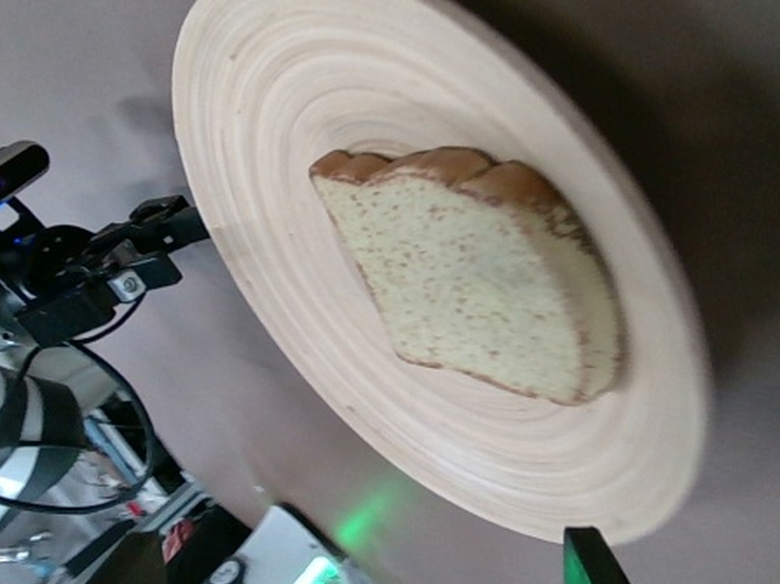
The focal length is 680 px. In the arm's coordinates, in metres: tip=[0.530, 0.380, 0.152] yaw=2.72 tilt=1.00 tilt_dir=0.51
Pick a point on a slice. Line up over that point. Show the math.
Slice: pixel (480, 265)
Where the gripper would land: (615, 277)
Gap right in the picture ≈ -0.046 m
Gap up in the picture ≈ -0.019 m
Picture right, in the arm's axes = (cos(yaw), sin(yaw)) = (cos(2.72), sin(2.72)) = (-0.912, 0.409)
Picture up, in the arm's axes = (-sin(yaw), cos(yaw)) = (-0.409, -0.912)
Move = gap right × picture right + gap up × picture up = -0.046 × (-0.912, 0.409) + (-0.019) × (-0.409, -0.912) = (0.050, -0.001) m
Target = tip + move = (0.530, 0.380) + (0.050, -0.001) = (0.580, 0.379) m
Distance to move = √(0.050² + (-0.001)²) = 0.050 m
Lined up to begin with (within 0.02 m)? 0.050 ≥ 0.02, so no
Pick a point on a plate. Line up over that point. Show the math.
Plate: pixel (309, 56)
Where the gripper would land: (615, 277)
Gap right in the picture ≈ -0.149 m
Gap up in the picture ≈ 0.021 m
Picture right, in the arm's axes = (cos(yaw), sin(yaw)) = (cos(2.72), sin(2.72)) = (-0.912, 0.409)
Picture up, in the arm's axes = (-sin(yaw), cos(yaw)) = (-0.409, -0.912)
Move = gap right × picture right + gap up × picture up = -0.149 × (-0.912, 0.409) + 0.021 × (-0.409, -0.912) = (0.127, -0.080) m
Target = tip + move = (0.530, 0.380) + (0.127, -0.080) = (0.657, 0.300) m
Distance to move = √(0.127² + (-0.080)²) = 0.150 m
Lined up to begin with (within 0.02 m)? 0.150 ≥ 0.02, so no
